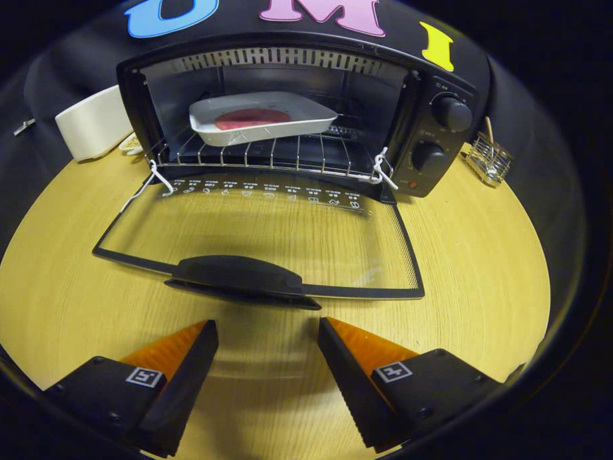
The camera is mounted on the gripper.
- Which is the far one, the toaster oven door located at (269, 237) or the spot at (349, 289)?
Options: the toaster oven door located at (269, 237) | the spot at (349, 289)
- the toaster oven door located at (269, 237)
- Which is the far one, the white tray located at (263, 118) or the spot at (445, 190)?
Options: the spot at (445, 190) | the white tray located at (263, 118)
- the spot at (445, 190)
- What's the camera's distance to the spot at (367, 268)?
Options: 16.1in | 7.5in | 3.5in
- 7.5in
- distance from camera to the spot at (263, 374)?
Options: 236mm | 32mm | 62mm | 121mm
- 121mm
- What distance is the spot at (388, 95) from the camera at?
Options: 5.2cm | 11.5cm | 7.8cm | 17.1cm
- 17.1cm
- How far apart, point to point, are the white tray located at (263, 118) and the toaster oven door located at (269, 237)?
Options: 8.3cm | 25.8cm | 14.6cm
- 14.6cm
